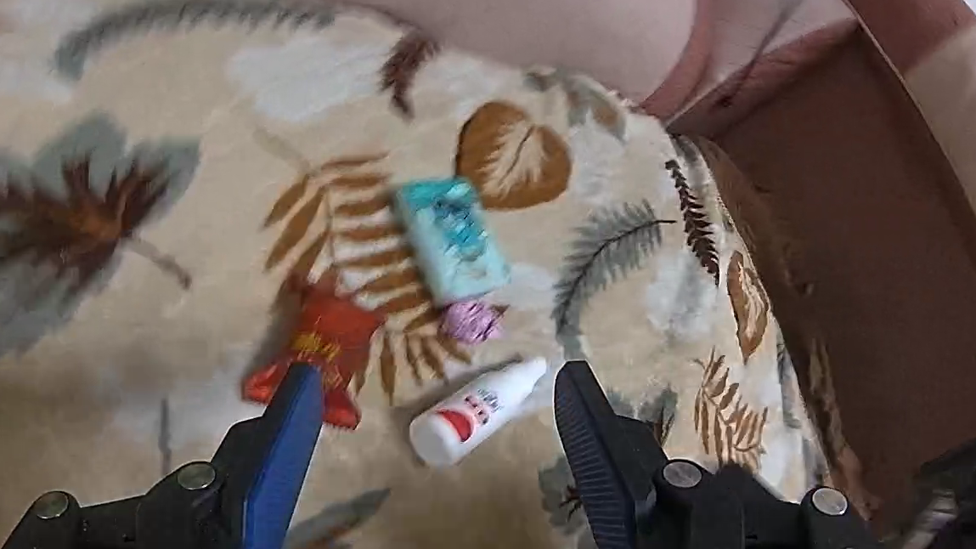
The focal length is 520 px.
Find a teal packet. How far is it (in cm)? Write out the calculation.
Pixel: (449, 241)
Edges: (425, 180), (478, 299)
Size in the image = √((478 - 425)² + (299 - 180)²) = 130 px
Physical size ≈ 8.1 cm
Depth = focal length · physical size / size in the image = 520 · 8.1 / 130 = 32.4 cm
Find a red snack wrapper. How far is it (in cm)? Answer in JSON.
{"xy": [325, 342], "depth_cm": 22.9}
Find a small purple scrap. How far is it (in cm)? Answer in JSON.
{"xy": [470, 322], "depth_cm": 30.0}
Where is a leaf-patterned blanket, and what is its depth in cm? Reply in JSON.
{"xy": [20, 395], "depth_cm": 15.6}
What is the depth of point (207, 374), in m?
0.209
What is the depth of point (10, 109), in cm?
20.7
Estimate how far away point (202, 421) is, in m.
0.196
